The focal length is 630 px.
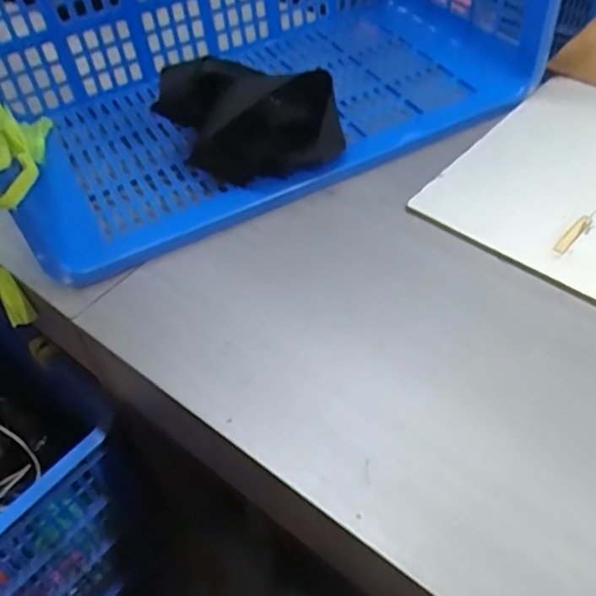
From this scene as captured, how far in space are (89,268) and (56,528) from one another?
311mm

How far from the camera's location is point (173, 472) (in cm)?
81.2

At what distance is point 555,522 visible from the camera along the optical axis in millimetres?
452

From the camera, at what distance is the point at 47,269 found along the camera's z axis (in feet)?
1.938

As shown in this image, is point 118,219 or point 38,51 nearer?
point 118,219

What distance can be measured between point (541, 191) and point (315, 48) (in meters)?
0.394

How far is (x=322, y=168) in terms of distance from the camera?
676mm

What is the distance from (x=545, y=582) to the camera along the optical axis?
0.428 meters

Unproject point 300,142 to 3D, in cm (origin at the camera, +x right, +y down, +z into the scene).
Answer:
(0.2, -17.0, 68.5)

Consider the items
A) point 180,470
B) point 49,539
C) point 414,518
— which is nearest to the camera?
point 414,518

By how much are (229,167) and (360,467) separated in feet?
1.175

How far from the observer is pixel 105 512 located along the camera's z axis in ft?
2.479

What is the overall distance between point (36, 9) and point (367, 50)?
0.420 metres

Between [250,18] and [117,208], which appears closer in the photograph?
[117,208]

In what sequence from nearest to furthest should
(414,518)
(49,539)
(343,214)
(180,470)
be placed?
(414,518)
(343,214)
(49,539)
(180,470)

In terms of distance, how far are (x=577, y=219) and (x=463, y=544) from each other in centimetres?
34.5

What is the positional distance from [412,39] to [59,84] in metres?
0.470

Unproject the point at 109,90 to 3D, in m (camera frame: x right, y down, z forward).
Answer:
(-0.242, -0.266, 0.804)

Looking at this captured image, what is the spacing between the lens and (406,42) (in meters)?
0.851

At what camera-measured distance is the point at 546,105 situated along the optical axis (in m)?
0.733

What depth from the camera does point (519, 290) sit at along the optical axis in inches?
22.48

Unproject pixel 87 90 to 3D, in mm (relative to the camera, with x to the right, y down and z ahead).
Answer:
(-269, -265, 801)

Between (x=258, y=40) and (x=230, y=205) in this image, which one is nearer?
(x=230, y=205)
